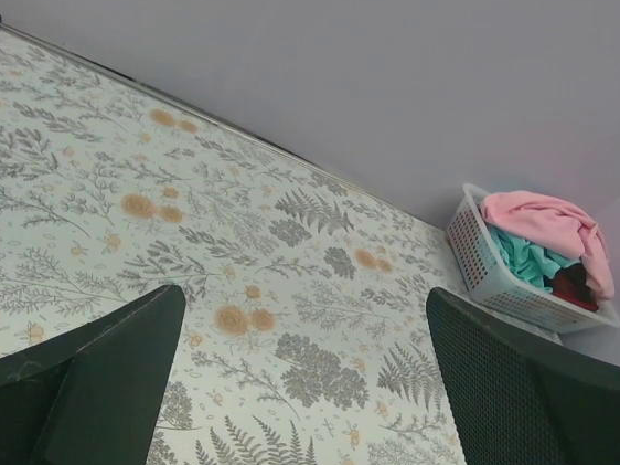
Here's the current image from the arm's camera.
What is the depth value of the surface at (452, 170) in centimeters? No need to be exact. -> 87 cm.
What distance is the surface at (209, 54) from the camera at in centimeters? No need to be exact. -> 70 cm.
Please compare the surface at (166, 136) and the surface at (607, 82) and say which is nearer to the camera. -> The surface at (166, 136).
How far off is the surface at (162, 419) from whoever took this picture in centimeters? No need to be exact. -> 38 cm.
How far away from the viewer does the surface at (374, 1) sit in centimeters? No need to be exact. -> 65 cm.
